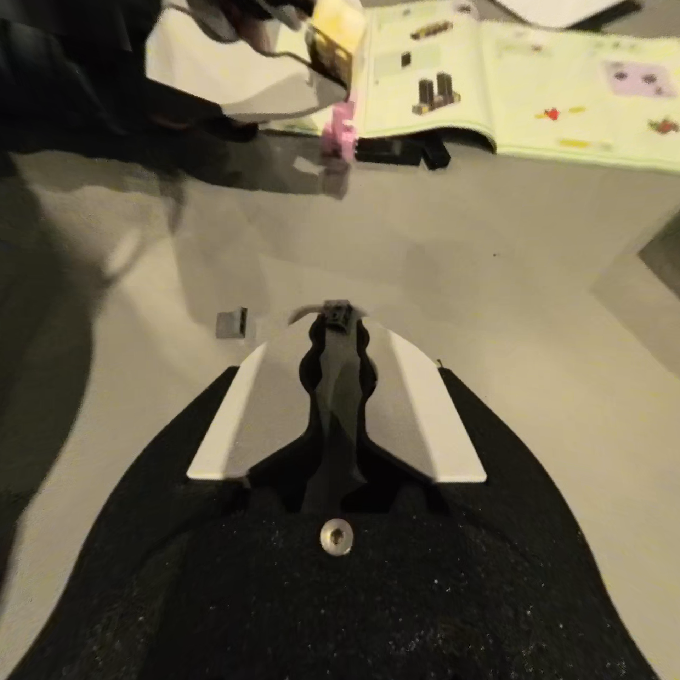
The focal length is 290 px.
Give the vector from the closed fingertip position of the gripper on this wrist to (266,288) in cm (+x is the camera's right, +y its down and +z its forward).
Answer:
(-4.7, -2.3, 3.6)

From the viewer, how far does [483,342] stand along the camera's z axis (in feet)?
0.570

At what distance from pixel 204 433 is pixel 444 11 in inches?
15.76

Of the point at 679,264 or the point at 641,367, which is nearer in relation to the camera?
the point at 641,367

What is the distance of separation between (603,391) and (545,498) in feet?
0.507

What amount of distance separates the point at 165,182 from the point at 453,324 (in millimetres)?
221

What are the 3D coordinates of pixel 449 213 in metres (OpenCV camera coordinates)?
(0.079, -0.091, 0.205)

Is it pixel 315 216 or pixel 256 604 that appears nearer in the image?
pixel 256 604

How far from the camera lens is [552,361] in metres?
0.172

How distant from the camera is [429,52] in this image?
0.244m

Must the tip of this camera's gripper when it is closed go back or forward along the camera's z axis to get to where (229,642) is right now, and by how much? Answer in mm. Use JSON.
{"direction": "back", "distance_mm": 105}

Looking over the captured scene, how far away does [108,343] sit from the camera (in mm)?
163

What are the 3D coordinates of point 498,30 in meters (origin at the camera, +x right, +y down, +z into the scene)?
(0.155, -0.301, 0.278)

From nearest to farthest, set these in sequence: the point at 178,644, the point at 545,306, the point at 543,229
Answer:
the point at 178,644 < the point at 545,306 < the point at 543,229

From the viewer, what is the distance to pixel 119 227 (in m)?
0.189

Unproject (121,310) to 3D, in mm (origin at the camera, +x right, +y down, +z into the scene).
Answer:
(-130, -17, 170)

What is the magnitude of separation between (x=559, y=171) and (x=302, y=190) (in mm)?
202

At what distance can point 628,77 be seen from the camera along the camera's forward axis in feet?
0.866

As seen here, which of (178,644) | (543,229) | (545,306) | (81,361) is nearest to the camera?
(178,644)

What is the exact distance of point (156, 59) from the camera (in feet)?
0.421

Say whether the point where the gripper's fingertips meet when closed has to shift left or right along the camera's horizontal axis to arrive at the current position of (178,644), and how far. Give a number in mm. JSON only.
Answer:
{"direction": "left", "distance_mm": 22}

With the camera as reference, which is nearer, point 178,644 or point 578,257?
point 178,644

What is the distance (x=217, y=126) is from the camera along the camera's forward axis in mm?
158

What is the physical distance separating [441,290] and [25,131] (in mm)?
325

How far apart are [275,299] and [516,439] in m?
0.145

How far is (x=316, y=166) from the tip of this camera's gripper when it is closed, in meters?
0.141

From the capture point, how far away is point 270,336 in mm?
169
